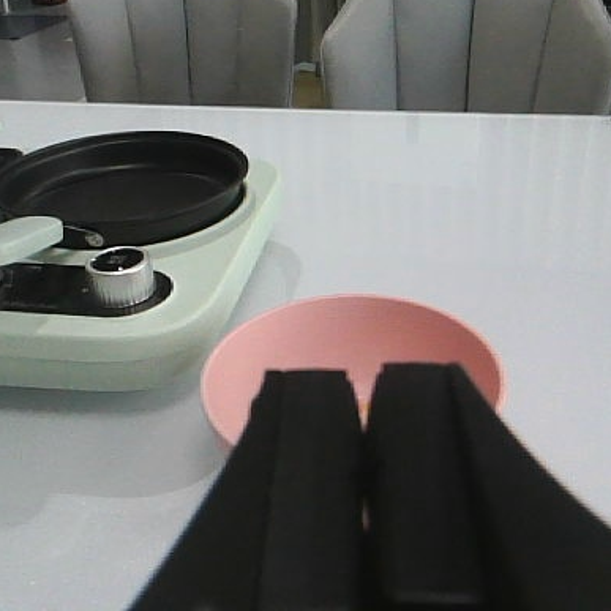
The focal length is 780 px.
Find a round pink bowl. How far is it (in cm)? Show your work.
Position in the image: (352, 333)
Opposite edges: (201, 381), (486, 341)
Apparent span = sqrt((486 - 201)^2 + (381 - 341)^2) = 288 px
True span: about 13.0 cm
Distance = focal length * true span / apparent span = 780 * 13.0 / 288 = 35.2 cm
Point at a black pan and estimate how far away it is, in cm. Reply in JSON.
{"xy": [138, 188], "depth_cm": 54.5}
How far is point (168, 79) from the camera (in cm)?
181.3
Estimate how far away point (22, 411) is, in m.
0.411
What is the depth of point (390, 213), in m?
0.639
